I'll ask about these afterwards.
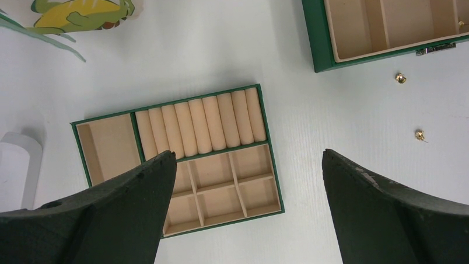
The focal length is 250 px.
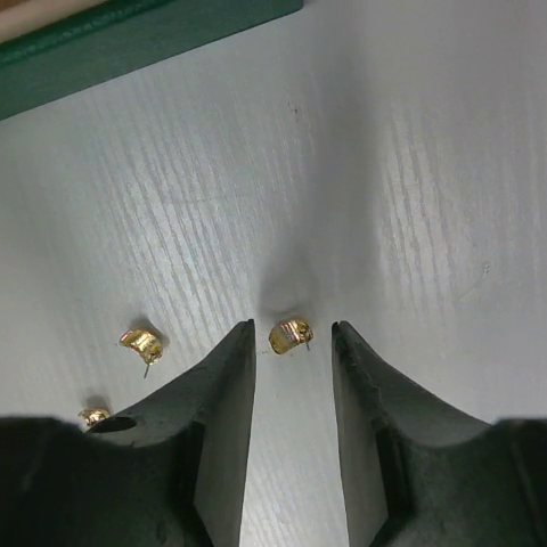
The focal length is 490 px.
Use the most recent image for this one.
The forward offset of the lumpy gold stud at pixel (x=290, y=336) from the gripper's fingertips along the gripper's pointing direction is 0.6 cm.
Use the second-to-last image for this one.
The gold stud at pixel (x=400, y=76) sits 31.0 cm from the camera.
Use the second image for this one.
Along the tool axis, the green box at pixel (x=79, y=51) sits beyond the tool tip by 1.0 cm.
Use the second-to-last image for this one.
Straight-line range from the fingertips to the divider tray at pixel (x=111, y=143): 22.5 cm.
